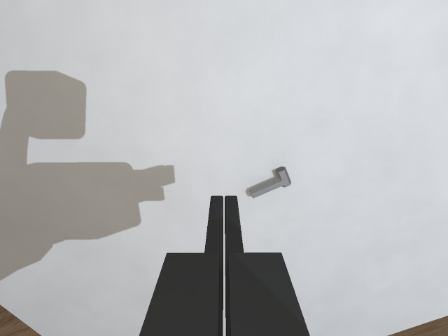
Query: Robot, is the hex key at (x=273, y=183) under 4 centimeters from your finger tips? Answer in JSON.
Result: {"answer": false}
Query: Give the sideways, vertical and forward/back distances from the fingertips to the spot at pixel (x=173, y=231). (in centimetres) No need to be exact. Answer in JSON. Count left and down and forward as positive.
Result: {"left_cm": 5, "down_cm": 8, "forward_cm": 8}
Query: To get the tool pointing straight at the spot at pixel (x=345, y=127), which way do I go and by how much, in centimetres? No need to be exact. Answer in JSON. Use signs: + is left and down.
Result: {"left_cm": -10, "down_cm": -3}
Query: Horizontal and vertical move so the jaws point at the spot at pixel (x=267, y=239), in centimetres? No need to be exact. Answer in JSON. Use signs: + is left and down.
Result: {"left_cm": -5, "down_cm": 9}
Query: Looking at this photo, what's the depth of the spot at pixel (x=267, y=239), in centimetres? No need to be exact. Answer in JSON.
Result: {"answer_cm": 23}
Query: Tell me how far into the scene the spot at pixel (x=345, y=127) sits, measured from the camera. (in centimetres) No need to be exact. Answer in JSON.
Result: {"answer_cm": 19}
